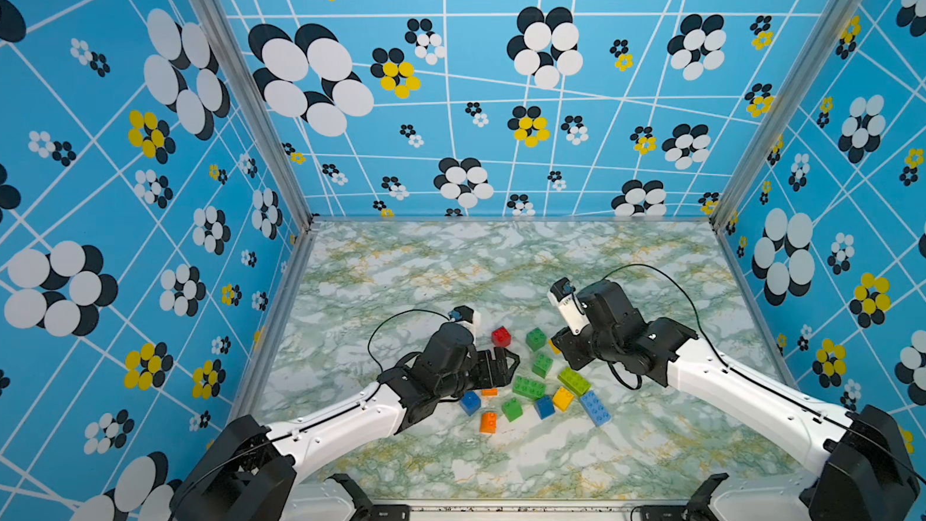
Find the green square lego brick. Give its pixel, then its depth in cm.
(536, 338), 95.4 cm
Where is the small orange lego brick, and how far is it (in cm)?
(488, 424), 84.6 cm
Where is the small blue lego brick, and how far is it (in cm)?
(545, 408), 88.3 cm
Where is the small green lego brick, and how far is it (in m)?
(512, 408), 0.872 m
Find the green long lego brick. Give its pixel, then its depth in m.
(525, 387), 0.901 m
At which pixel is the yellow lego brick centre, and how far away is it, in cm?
(563, 398), 88.2 cm
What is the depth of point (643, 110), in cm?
101.4
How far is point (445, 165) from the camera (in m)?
1.143
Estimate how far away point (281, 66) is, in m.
0.925
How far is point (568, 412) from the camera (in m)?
0.884
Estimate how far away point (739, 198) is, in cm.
116.7
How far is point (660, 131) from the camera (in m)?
1.058
